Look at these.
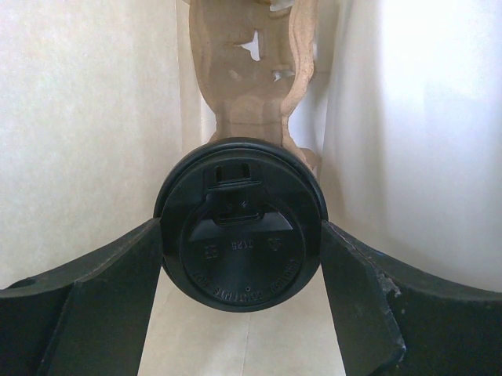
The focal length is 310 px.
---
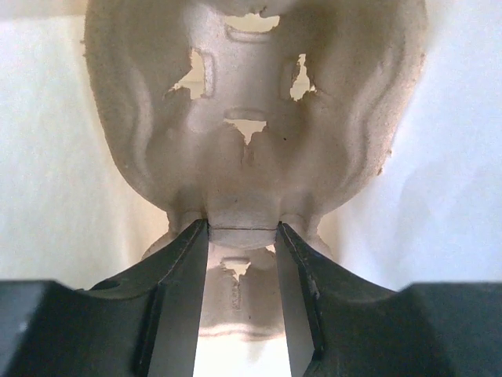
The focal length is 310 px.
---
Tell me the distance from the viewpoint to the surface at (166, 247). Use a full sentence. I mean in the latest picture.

The photo places the surface at (166, 247) at a depth of 0.105 m.

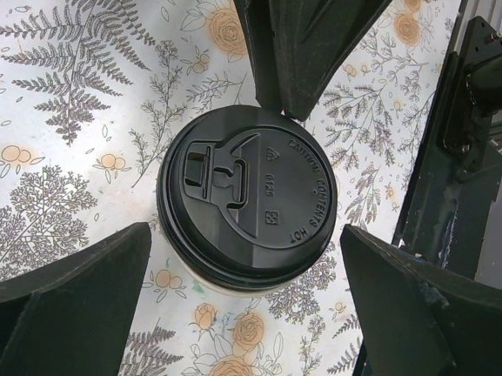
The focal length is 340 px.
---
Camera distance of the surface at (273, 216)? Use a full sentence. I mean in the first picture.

The z-distance from the camera to the surface at (273, 216) is 0.141 m.

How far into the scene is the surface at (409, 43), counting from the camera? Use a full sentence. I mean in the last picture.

Looking through the camera, the surface at (409, 43) is about 0.389 m away.

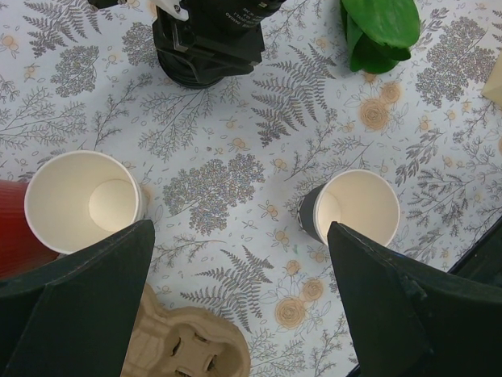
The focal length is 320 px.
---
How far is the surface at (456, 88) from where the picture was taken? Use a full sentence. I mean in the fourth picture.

The range from the camera to the surface at (456, 88) is 0.466 m.

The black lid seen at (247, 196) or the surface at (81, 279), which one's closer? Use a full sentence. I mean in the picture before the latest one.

Looking at the surface at (81, 279) and the black lid seen at (247, 196), the camera sits closer to the surface at (81, 279).

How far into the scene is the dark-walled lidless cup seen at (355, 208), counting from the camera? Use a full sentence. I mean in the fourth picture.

The camera is separated from the dark-walled lidless cup seen at (355, 208) by 0.383 m.

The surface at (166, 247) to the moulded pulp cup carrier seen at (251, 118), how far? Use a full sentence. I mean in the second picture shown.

The straight-line distance between the surface at (166, 247) and the moulded pulp cup carrier seen at (251, 118) is 0.067 m.

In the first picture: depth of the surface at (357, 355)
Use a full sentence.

Looking through the camera, the surface at (357, 355) is about 0.098 m away.

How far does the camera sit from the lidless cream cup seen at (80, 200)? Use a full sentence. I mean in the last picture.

From where the picture was taken, the lidless cream cup seen at (80, 200) is about 0.333 m away.

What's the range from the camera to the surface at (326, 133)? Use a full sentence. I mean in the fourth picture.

From where the picture was taken, the surface at (326, 133) is about 0.429 m away.

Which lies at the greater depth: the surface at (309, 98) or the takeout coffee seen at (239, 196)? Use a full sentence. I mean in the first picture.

Checking the surface at (309, 98) against the takeout coffee seen at (239, 196), the farther from the camera turns out to be the surface at (309, 98).

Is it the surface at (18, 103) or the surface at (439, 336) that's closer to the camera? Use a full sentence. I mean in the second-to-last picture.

The surface at (18, 103) and the surface at (439, 336) differ in depth, and the closer of them is the surface at (439, 336).

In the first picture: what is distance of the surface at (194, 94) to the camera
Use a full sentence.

The distance from the camera to the surface at (194, 94) comes out to 0.257 m.

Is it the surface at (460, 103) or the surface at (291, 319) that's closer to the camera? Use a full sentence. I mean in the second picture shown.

Checking the surface at (460, 103) against the surface at (291, 319), the one with less depth is the surface at (291, 319).

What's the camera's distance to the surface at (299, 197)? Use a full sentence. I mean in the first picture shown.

Seen from the camera, the surface at (299, 197) lies at a depth of 0.138 m.

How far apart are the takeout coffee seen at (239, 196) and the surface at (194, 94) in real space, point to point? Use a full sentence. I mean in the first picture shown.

Taking depth into account, the takeout coffee seen at (239, 196) and the surface at (194, 94) are 0.150 m apart.

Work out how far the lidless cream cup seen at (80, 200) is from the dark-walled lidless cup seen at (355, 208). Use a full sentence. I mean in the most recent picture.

The lidless cream cup seen at (80, 200) and the dark-walled lidless cup seen at (355, 208) sit about 0.312 m from each other.

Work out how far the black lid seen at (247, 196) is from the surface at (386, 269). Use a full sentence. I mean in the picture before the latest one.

Between the black lid seen at (247, 196) and the surface at (386, 269), the distance is 0.060 m.

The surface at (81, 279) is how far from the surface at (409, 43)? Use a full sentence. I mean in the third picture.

As the crow flies, the surface at (409, 43) to the surface at (81, 279) is 0.421 m.

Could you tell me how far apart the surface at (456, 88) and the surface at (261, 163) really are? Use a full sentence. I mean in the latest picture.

The distance from the surface at (456, 88) to the surface at (261, 163) is 0.314 m.

